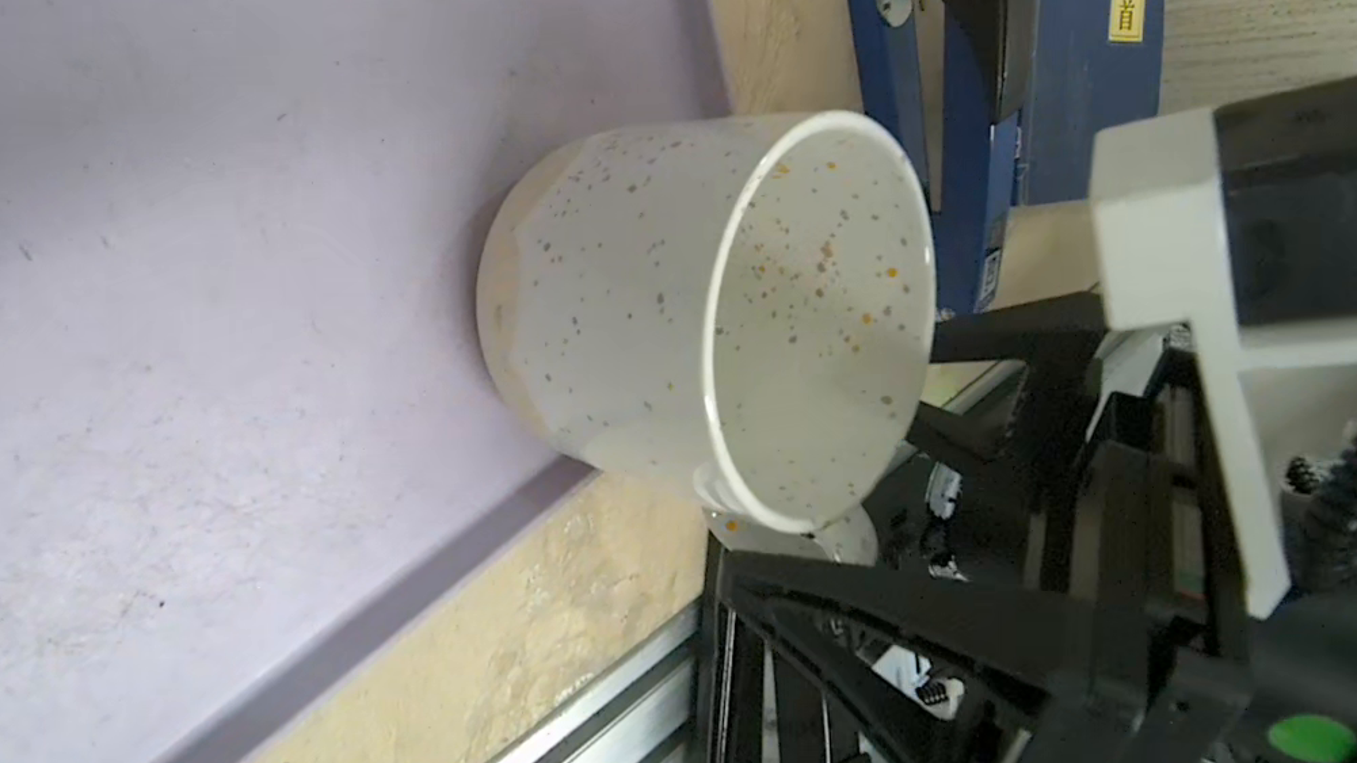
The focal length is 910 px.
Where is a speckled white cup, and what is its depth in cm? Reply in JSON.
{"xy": [702, 292], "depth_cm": 18.5}
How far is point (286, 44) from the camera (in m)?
0.21
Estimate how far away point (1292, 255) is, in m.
0.16
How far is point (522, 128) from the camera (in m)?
0.26
